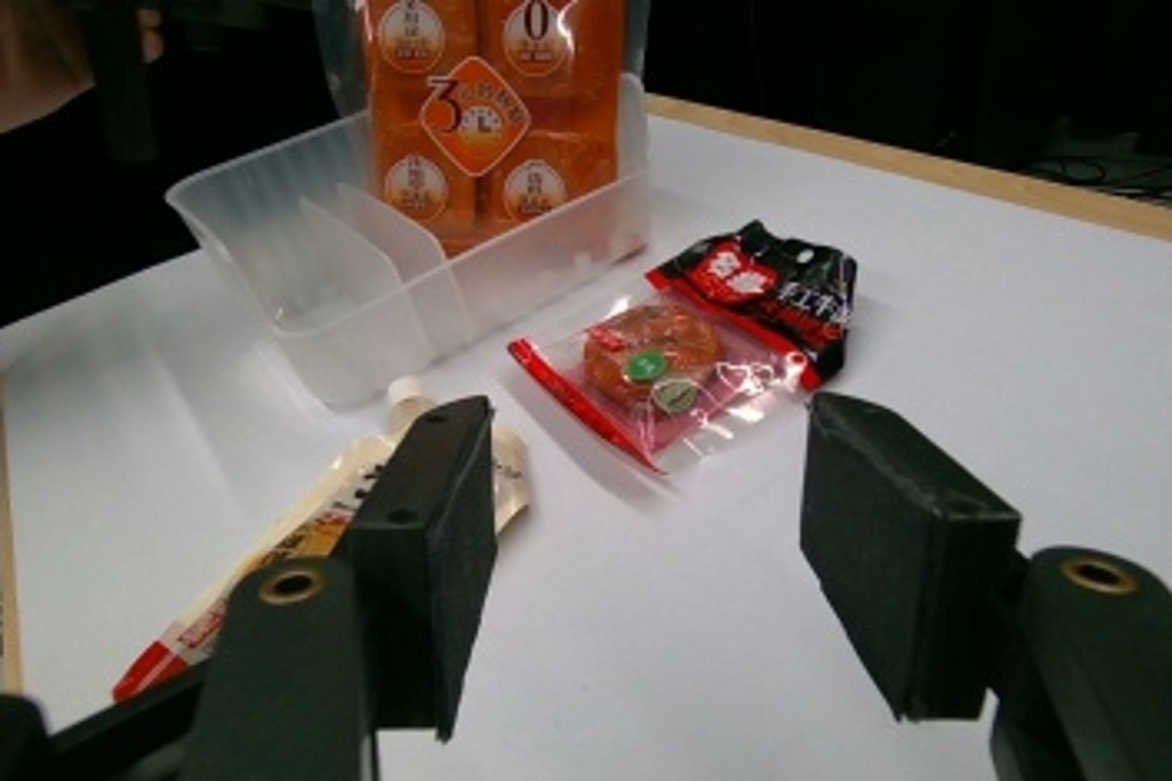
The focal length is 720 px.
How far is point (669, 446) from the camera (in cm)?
28.7
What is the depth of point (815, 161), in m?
0.488
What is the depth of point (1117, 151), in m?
1.843
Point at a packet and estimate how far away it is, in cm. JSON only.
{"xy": [722, 343], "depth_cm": 31.2}
